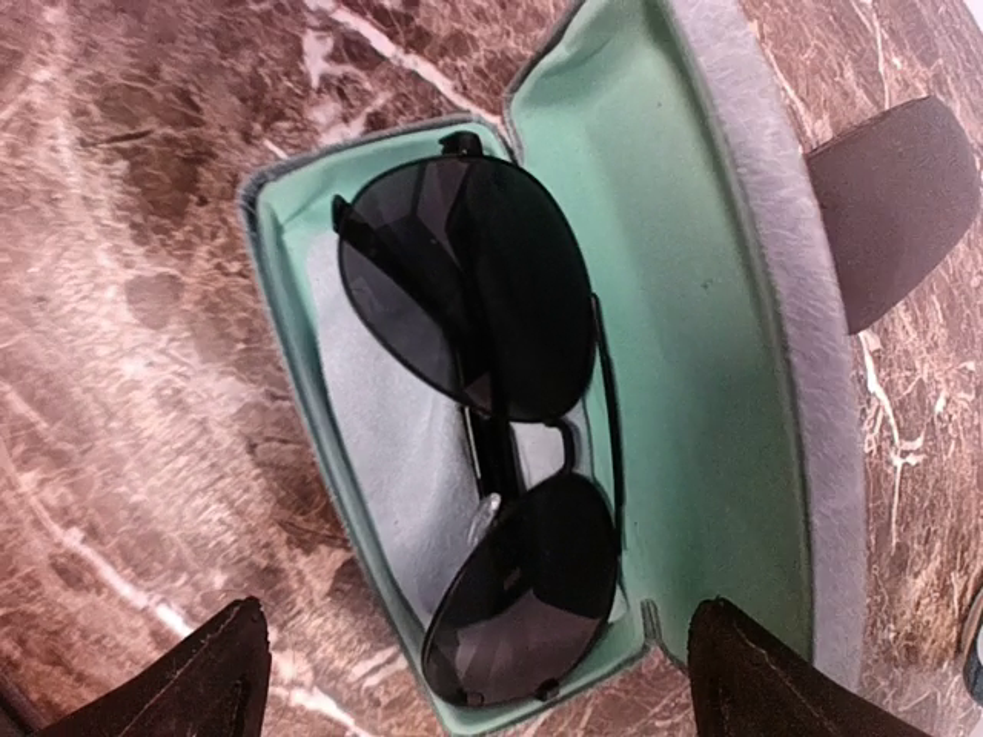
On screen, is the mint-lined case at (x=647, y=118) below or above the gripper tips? In the frame, the mint-lined case at (x=647, y=118) is above the gripper tips.
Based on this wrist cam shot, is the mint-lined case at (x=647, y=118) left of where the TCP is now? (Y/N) N
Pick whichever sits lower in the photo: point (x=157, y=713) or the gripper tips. Point (x=157, y=713) is lower in the photo.
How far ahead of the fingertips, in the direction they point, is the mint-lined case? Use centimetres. The mint-lined case is 4.2 cm ahead.
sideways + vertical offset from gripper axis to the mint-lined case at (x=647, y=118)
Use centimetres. It's 3.3 cm right and 9.2 cm up.
